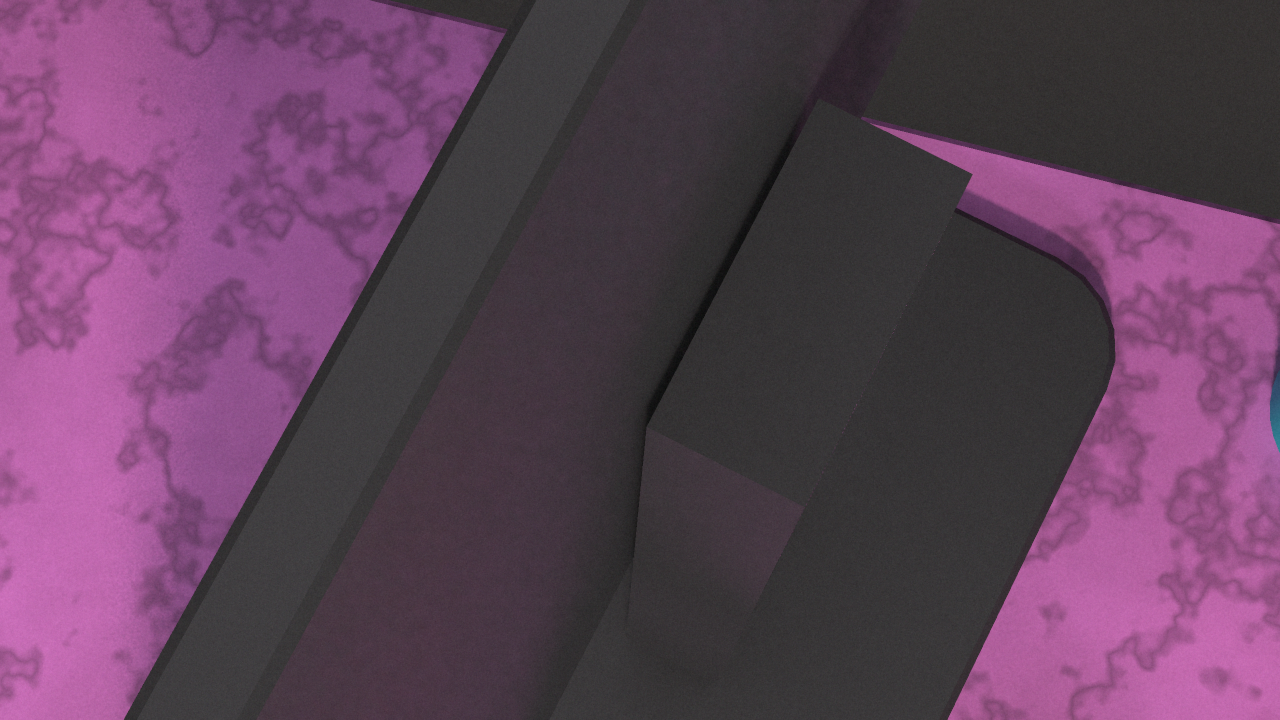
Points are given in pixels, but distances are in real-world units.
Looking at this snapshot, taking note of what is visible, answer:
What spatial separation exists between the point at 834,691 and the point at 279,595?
45.6 cm

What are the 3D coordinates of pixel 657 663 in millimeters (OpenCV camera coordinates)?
(4, 75, 618)

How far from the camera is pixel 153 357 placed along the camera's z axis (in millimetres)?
642

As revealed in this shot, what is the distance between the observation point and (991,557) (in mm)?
625

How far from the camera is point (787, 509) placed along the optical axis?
36.1 centimetres

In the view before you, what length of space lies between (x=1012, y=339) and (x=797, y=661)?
0.324 ft

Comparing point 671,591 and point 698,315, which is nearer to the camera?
point 698,315

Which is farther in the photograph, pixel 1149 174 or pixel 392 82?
pixel 1149 174

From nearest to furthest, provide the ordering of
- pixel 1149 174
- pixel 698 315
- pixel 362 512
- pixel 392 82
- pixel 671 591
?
1. pixel 362 512
2. pixel 698 315
3. pixel 671 591
4. pixel 392 82
5. pixel 1149 174

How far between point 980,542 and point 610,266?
0.401 m

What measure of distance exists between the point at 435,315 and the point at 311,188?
48.4 centimetres

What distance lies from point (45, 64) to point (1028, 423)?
0.272 metres

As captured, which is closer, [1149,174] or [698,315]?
[698,315]

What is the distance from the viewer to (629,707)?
2.018ft

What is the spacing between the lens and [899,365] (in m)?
0.635

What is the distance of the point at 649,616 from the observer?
557 mm

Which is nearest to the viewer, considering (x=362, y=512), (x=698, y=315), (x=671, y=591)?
(x=362, y=512)

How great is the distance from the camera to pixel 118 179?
65.3 centimetres

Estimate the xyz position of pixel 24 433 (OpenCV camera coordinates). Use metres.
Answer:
(-0.156, 0.019, 0.638)

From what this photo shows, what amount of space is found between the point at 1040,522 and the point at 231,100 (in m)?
0.236

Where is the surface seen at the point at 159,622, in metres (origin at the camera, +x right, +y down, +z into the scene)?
(-0.120, 0.066, 0.628)

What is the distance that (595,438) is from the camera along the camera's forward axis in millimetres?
307

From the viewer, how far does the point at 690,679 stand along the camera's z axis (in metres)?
0.617
